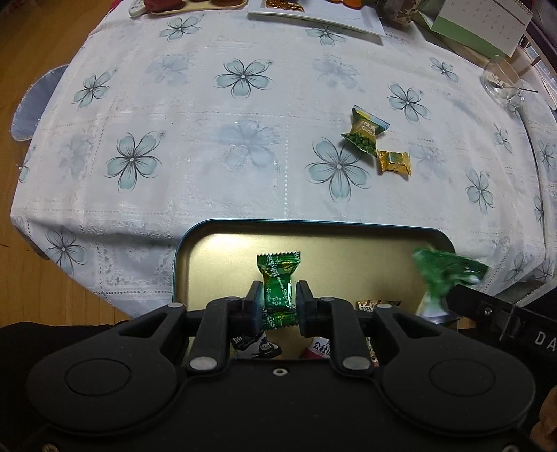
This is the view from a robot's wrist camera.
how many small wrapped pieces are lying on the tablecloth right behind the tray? Two
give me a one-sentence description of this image A black gripper is over a gold-coloured tray holding a few wrapped items, on a table with a white flower-patterned cloth where two more small wrapped pieces lie.
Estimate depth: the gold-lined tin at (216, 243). I'd estimate 259 mm.
